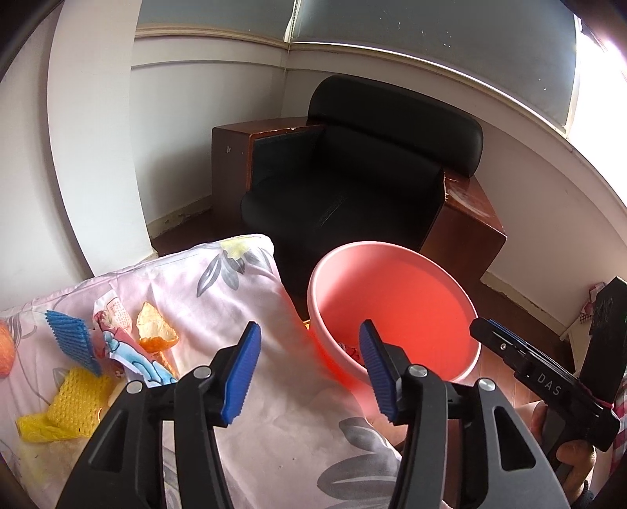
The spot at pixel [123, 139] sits 0.487 m from the camera.
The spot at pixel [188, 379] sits 0.069 m from the camera.
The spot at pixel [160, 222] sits 0.998 m from the camera.
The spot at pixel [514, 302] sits 1.089 m from the camera.
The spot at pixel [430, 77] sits 0.740 m from the camera.
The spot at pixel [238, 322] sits 0.240 m from the camera.
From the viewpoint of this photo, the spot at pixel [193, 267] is 0.275 m away.
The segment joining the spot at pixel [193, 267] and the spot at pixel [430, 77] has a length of 1.191 m.
